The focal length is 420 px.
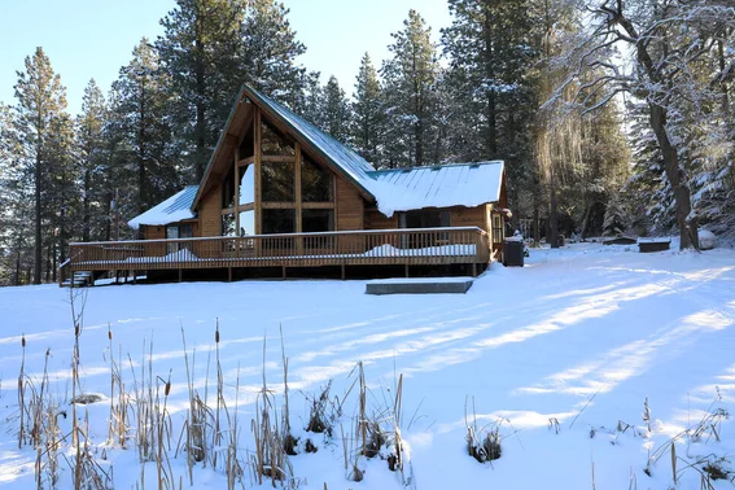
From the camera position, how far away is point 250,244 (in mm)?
15784

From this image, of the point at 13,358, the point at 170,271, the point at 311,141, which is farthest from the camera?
the point at 170,271

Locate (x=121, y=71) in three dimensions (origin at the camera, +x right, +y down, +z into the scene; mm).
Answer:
(-16898, -11869, 28635)

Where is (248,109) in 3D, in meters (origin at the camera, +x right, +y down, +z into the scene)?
(-4.76, -5.40, 16.67)

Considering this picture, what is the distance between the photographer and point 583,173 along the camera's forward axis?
28853mm

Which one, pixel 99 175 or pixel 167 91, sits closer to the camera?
pixel 167 91

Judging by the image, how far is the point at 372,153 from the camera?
3327 centimetres

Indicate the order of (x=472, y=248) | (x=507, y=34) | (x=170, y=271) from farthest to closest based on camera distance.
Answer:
(x=507, y=34)
(x=170, y=271)
(x=472, y=248)

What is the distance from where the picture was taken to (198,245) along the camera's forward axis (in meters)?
16.3

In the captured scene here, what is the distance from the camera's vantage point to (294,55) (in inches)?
1065

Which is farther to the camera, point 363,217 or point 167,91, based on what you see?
point 167,91

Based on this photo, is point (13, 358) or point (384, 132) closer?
point (13, 358)

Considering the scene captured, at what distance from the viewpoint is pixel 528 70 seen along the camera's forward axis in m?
24.2

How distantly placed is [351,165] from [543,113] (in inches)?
324

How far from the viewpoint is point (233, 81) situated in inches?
973

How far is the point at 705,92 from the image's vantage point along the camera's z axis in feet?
45.0

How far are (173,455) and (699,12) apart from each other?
1747 centimetres

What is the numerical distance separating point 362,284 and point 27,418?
1013 cm

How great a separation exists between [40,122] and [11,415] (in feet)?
112

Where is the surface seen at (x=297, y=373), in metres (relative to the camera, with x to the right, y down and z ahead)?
(-0.70, 1.29, 4.16)

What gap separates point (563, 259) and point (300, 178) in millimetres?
11693

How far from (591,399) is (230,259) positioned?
14.1 m

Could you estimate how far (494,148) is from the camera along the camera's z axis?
24.9 m
